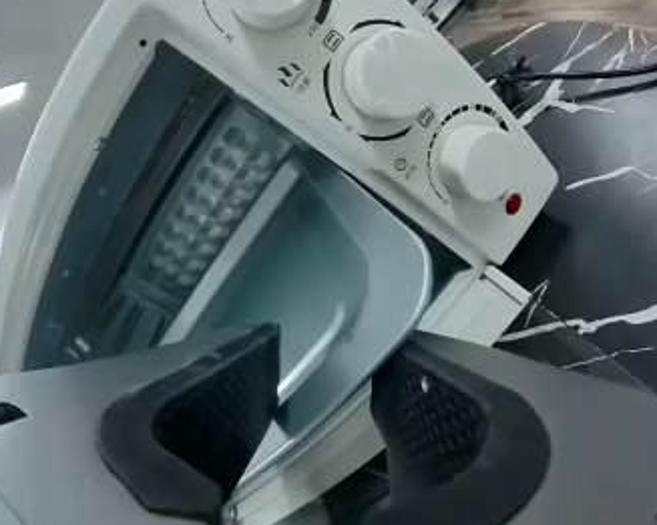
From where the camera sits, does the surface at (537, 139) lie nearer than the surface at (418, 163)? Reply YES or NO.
NO
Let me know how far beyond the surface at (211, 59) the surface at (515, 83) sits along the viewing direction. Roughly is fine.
About 15cm
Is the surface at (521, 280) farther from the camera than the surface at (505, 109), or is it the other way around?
The surface at (521, 280)
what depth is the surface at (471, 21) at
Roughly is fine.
About 191cm
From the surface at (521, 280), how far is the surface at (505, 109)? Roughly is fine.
About 11cm
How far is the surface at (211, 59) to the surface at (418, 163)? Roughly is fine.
About 10cm
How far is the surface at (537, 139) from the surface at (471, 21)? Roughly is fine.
About 275cm
